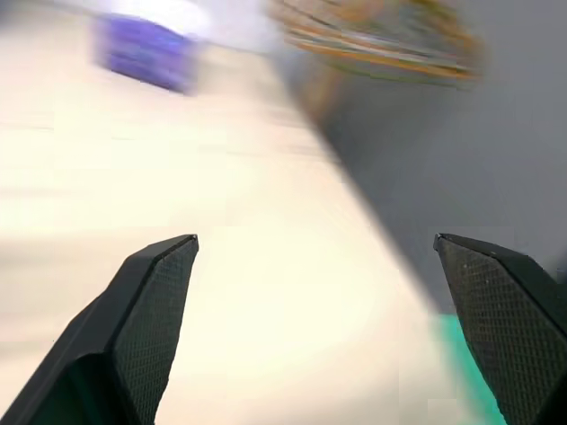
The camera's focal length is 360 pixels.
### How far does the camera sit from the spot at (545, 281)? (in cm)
I'd say 7.2cm.

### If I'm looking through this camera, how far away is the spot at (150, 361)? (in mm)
Estimated at 70mm.

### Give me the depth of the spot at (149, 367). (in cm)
Estimated at 7.0cm.

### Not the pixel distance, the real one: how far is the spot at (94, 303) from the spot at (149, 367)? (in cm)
~1.7cm

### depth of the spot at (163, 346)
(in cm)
7.6cm or so.

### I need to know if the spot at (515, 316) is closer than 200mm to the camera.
Yes

